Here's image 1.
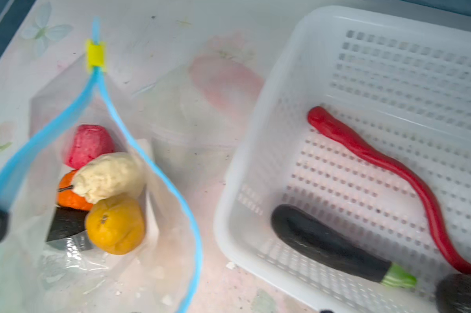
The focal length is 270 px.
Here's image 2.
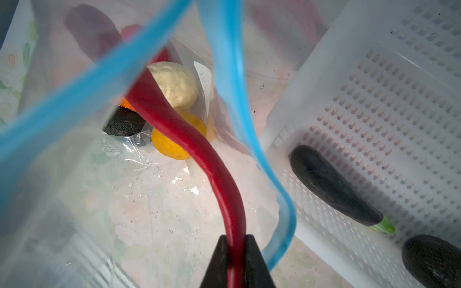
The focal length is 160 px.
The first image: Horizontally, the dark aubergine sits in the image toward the right.
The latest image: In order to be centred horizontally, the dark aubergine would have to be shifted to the left.
